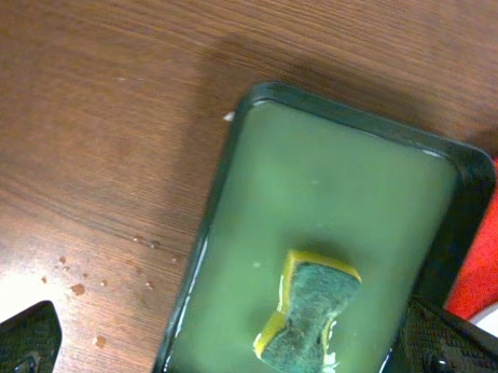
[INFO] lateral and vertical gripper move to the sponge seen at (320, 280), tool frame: right: 0.065 m, down: 0.100 m
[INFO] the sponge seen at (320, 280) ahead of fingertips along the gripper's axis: 0.136 m
